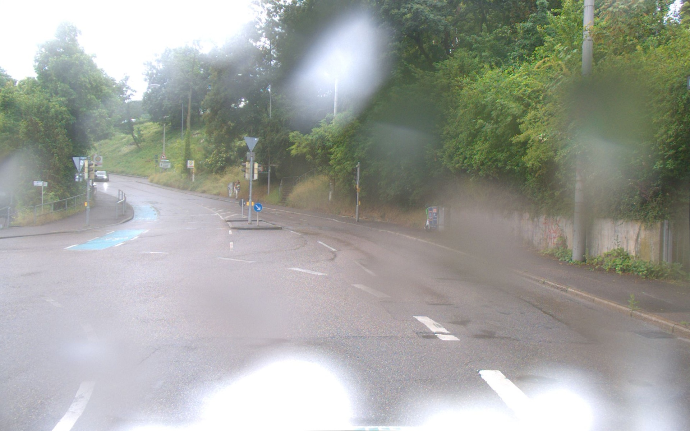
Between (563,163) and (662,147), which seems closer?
(662,147)

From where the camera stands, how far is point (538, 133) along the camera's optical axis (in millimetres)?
16214

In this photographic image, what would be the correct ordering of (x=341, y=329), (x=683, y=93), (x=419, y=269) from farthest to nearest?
(x=419, y=269)
(x=683, y=93)
(x=341, y=329)

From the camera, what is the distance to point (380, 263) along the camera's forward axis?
50.6 ft

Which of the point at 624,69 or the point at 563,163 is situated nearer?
the point at 624,69

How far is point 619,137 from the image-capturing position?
1191 cm

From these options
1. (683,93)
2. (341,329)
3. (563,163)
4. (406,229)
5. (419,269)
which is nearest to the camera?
(341,329)

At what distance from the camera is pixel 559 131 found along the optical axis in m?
14.3

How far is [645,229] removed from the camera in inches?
511

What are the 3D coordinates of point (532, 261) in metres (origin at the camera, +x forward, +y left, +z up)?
(15.17, -4.76, -1.24)

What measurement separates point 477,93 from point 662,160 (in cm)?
876

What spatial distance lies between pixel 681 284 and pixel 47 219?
29.3 metres

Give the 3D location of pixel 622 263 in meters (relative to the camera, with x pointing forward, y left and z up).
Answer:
(13.30, -6.23, -1.12)

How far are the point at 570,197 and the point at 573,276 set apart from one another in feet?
16.2

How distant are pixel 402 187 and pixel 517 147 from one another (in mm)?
13331

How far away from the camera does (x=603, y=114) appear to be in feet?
44.3

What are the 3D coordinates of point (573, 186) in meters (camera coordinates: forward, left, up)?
(16.26, -6.23, 0.69)

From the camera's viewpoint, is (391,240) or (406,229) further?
(406,229)

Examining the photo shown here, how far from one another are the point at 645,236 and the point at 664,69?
375 centimetres

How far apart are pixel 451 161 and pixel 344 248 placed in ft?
19.8

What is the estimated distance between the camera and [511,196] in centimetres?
2066

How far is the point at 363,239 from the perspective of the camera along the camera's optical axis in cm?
2297

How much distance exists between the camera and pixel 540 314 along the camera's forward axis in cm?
877
